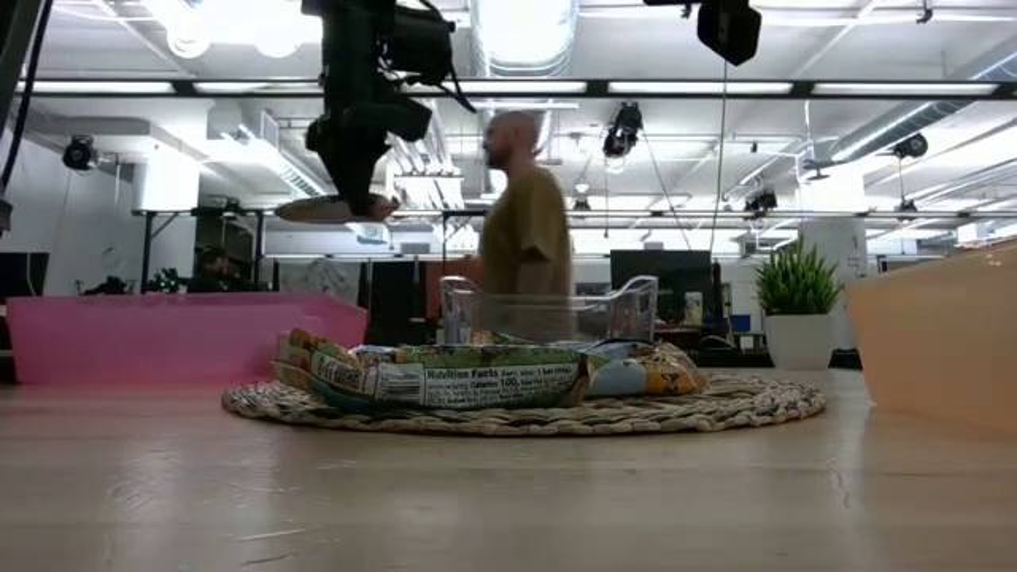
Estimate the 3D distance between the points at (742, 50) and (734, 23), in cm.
2.9
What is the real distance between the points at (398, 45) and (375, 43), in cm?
2.3
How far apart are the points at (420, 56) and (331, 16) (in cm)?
9.3
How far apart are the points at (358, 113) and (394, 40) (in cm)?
13.1
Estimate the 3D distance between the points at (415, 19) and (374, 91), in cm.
9.0
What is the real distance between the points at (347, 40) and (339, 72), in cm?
3.2
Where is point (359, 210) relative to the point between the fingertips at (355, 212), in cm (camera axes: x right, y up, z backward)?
0.7, 0.1, 0.8
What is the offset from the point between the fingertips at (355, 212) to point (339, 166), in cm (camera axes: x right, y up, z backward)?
-0.6, 4.2, 3.5
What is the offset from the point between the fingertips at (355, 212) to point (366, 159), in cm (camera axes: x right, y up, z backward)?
1.7, 5.2, 2.0
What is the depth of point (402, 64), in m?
0.557
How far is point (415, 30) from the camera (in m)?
0.542
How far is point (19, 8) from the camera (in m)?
0.412
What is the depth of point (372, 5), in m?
0.546
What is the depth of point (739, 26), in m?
0.460
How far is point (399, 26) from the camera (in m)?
0.535
